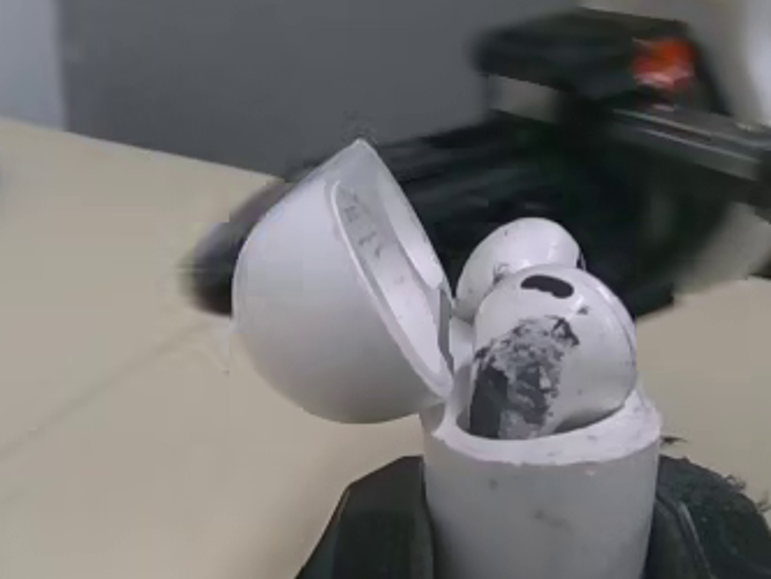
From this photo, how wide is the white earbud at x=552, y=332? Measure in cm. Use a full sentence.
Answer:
For the white earbud at x=552, y=332, the width is 1.3 cm.
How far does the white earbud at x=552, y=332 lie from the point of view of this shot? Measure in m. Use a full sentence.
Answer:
Along the camera's viewing axis, the white earbud at x=552, y=332 is 0.074 m out.
